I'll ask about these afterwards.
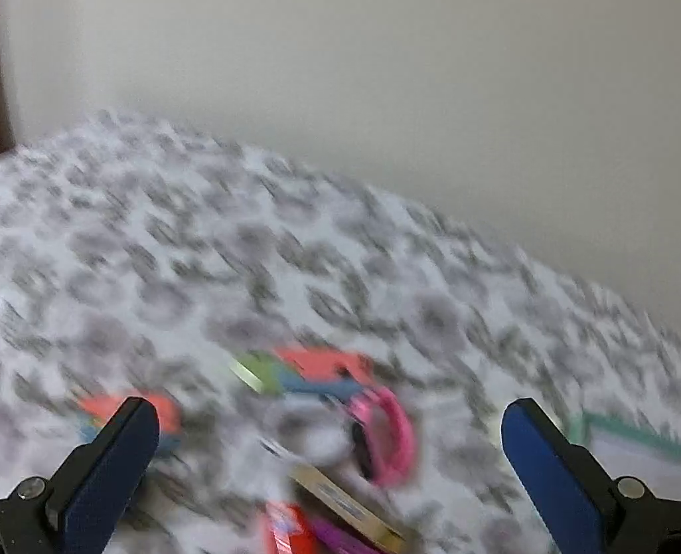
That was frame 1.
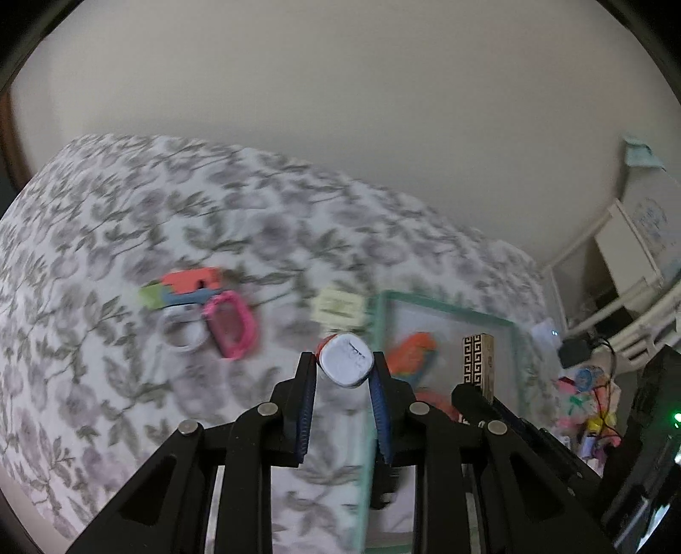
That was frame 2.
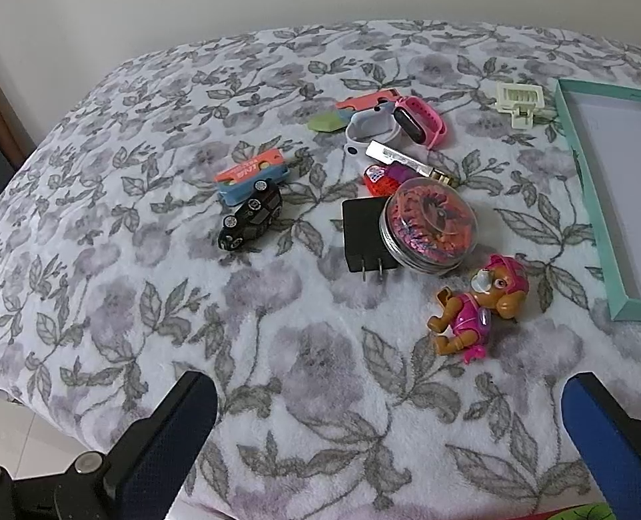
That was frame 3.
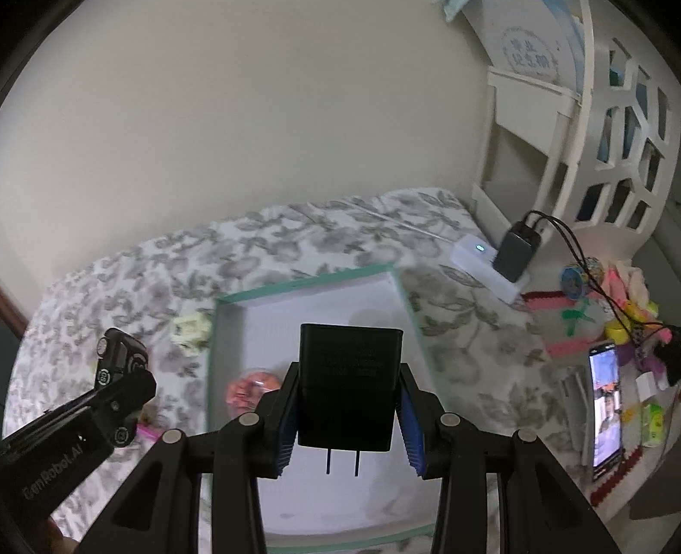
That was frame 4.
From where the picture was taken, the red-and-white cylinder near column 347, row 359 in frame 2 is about 4.4 inches away.
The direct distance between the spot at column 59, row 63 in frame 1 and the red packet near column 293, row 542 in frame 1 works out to 43.3 inches.
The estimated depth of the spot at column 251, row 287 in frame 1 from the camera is 14.9 inches.
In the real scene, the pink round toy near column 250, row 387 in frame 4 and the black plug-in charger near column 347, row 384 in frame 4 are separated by 7.2 inches, point to point.
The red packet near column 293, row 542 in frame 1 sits 7.9 inches from the camera.
